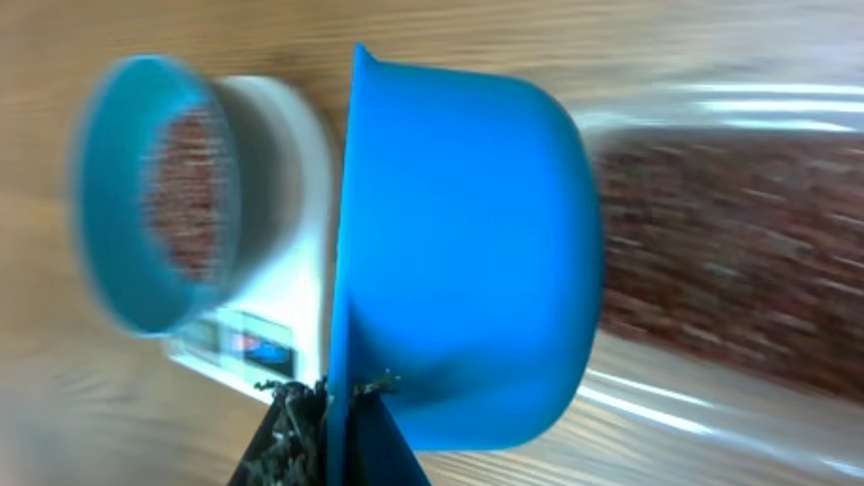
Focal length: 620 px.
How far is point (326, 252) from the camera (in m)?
0.388
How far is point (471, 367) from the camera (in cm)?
10.4
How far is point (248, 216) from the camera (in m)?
0.326
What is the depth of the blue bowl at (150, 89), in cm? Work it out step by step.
Real size ~ 16.5 cm
Edge pixels: (155, 55), (155, 335)
Apparent size = 335 - 55 = 280 px
Depth = focal length * real size / apparent size = 620 * 16.5 / 280 = 36.5 cm
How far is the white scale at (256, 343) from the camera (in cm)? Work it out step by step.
Real size ~ 21.5 cm
Edge pixels: (238, 390), (295, 91)
Apparent size = sqrt((295 - 238)**2 + (390 - 91)**2) = 304 px
Depth = focal length * real size / apparent size = 620 * 21.5 / 304 = 43.8 cm
